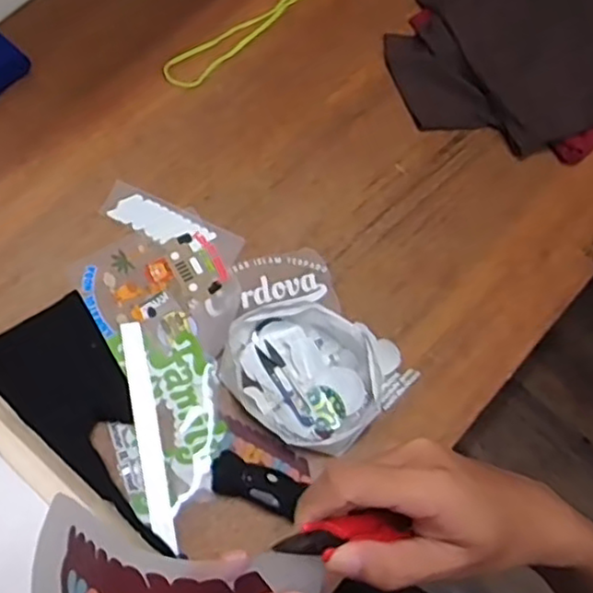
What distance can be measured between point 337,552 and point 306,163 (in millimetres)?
754

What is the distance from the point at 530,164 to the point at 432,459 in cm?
80.0

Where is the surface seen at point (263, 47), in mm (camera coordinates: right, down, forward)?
(-53, -369, 1035)

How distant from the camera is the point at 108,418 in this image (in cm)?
80.1

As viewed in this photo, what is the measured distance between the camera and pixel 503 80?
1.056 metres

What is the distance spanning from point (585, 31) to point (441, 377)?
58.6 centimetres

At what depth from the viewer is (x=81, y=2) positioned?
103.5 cm

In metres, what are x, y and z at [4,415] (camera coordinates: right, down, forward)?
(-0.291, 0.118, 0.631)

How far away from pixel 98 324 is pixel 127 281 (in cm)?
7.1

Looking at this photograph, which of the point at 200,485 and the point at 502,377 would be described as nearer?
the point at 200,485

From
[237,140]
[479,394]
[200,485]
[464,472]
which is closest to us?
[464,472]

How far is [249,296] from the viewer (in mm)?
888

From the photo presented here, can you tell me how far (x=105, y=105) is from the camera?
38.29 inches

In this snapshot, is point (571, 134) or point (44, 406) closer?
point (44, 406)

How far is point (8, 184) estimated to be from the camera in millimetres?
911

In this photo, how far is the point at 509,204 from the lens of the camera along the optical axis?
1.010m

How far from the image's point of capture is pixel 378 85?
1054 millimetres

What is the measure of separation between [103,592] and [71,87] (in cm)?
85.2

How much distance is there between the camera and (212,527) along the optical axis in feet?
2.536

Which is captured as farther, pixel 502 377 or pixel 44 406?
pixel 502 377

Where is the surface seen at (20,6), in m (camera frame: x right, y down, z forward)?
(-0.419, -0.438, 1.008)

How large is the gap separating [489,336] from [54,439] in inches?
22.51

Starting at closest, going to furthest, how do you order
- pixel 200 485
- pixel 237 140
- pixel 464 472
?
pixel 464 472 → pixel 200 485 → pixel 237 140
